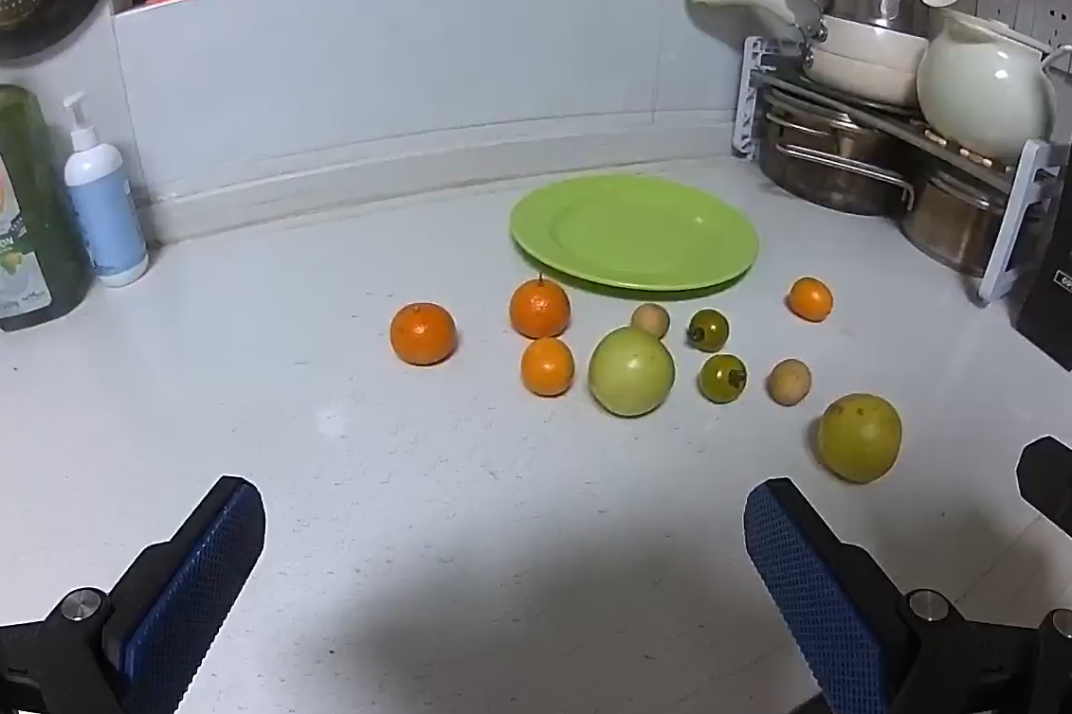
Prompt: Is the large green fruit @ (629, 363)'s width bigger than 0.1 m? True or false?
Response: false

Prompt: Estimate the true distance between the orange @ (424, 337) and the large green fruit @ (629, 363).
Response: It comes to 0.128 m.

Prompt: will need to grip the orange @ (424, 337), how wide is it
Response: 0.042 m or so.

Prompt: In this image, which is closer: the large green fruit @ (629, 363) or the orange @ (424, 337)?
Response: The nearer one is the large green fruit.

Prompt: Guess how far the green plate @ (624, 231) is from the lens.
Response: That's 0.516 m.

